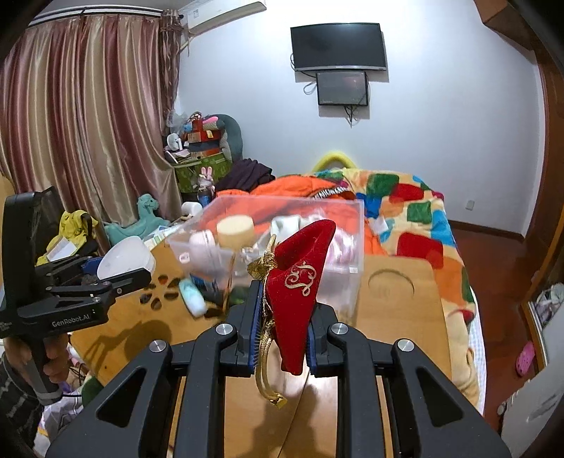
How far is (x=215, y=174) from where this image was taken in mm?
1782

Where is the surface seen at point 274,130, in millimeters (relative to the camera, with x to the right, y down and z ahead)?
(-30, -925, 1802)

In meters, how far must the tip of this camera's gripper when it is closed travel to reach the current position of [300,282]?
0.04

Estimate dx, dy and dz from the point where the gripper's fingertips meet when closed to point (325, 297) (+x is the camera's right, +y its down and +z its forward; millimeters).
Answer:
(52, 35, 104)

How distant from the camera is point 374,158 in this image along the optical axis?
160.9 centimetres

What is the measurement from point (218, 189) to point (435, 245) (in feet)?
3.53

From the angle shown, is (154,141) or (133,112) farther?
(154,141)

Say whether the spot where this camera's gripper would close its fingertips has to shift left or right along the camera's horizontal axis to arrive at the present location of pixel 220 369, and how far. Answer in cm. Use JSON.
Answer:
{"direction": "left", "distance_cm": 2.0}

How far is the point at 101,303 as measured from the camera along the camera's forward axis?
111 millimetres

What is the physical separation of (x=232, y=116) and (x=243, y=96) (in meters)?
0.23

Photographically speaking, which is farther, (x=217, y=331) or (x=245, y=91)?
(x=245, y=91)

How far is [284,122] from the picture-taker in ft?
5.68

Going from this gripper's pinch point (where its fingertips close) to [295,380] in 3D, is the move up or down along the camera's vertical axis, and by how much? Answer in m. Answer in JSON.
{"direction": "down", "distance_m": 0.106}

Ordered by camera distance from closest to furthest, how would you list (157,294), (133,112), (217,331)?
(217,331) → (157,294) → (133,112)

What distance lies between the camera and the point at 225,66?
1.59 metres

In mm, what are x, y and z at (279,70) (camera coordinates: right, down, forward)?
(13, -1401, 1485)

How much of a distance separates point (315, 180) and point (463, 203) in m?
1.82

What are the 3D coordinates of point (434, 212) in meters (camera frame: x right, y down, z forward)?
(0.543, -0.073, 0.614)

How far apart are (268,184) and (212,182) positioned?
2.934 feet

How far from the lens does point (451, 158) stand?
1298 mm

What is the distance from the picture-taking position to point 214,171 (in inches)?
70.09

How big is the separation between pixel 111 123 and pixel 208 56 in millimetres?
1157

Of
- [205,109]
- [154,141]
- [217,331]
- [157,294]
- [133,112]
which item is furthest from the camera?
[205,109]

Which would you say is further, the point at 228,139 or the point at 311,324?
the point at 228,139

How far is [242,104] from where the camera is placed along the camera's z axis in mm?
1762

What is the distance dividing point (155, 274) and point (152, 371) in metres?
0.34

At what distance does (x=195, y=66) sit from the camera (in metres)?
1.65
